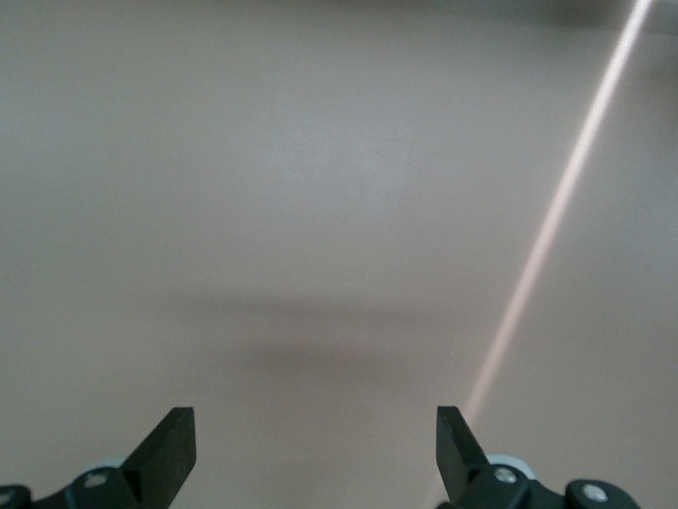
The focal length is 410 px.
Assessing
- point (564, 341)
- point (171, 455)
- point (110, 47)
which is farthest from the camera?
point (564, 341)

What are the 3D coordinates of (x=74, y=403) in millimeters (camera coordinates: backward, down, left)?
(-593, 210, 390)

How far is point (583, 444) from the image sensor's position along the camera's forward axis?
623 mm

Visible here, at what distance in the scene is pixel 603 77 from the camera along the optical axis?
1.863 feet

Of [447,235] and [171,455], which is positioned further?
[447,235]

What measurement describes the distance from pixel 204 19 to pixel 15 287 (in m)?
0.455

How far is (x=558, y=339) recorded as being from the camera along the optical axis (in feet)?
1.985

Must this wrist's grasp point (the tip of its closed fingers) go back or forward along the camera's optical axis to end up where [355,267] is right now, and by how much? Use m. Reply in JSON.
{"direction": "forward", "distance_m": 0.421}

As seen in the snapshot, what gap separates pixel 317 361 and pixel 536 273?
0.343m

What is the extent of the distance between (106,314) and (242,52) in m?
0.411

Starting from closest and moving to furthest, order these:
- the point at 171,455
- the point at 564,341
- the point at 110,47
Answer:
the point at 171,455 < the point at 110,47 < the point at 564,341

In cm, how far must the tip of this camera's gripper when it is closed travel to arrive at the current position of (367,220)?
43.3

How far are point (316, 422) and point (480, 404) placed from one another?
9.71 inches

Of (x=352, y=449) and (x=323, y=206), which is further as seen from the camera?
(x=352, y=449)

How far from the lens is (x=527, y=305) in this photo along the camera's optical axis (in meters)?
0.598

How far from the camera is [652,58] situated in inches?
22.32

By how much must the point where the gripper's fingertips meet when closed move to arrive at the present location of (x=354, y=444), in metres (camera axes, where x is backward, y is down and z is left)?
(-0.448, 0.215, -0.028)

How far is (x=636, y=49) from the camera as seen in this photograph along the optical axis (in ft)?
1.853

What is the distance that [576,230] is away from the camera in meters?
0.589

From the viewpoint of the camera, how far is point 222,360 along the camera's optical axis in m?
0.593

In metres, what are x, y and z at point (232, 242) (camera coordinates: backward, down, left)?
(-0.576, -0.024, 0.154)

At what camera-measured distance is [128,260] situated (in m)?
0.574

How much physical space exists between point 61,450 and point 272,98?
594 mm

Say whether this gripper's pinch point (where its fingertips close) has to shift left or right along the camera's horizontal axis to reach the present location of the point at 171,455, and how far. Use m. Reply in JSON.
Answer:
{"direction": "left", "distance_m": 0.044}

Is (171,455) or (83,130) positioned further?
(83,130)

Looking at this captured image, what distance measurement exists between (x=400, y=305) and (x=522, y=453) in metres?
0.299

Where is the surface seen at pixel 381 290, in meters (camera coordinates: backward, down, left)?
(-0.589, 0.044, -0.057)
